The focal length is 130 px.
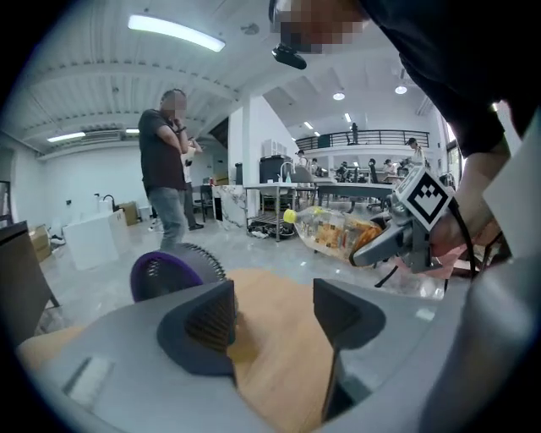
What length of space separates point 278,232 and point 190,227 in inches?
68.09

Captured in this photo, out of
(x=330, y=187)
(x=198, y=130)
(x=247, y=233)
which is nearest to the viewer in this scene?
(x=330, y=187)

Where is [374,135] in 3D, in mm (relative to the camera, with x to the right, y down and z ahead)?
(5110, -4141, 4669)

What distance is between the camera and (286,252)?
4.769 feet

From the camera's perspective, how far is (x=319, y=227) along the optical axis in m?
0.222

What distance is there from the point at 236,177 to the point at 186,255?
116.46 inches

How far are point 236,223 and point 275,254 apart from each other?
1198 millimetres

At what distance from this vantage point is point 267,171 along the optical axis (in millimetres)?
2276

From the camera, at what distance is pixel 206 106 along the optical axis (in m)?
2.352

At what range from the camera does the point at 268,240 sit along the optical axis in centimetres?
180.0

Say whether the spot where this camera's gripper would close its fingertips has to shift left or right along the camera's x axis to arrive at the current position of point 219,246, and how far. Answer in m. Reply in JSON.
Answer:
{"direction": "left", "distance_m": 0.705}

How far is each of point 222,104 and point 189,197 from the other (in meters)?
2.337

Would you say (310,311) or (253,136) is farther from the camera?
(253,136)

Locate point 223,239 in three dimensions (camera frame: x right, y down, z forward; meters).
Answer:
(-0.724, 0.314, 1.826)

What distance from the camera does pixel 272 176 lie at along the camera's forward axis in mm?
2238

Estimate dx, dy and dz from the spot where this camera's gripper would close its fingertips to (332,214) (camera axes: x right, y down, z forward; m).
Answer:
(0.101, -0.061, 0.108)

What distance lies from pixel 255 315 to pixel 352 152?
7459 millimetres

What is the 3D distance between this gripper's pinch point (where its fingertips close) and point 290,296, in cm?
25.3

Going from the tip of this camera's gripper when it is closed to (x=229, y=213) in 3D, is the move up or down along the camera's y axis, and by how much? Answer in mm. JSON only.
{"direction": "up", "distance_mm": 146}

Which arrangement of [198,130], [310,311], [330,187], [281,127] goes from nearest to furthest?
[310,311] → [330,187] → [198,130] → [281,127]

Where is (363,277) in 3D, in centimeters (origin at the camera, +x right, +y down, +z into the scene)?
(78.6, 51.2, 91.3)

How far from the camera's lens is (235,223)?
2301 millimetres

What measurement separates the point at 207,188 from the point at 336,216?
3.063m

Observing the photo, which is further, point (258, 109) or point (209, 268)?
point (258, 109)

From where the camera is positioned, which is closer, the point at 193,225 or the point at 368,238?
the point at 368,238

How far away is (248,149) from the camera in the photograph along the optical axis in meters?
2.093

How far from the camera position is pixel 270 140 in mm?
3326
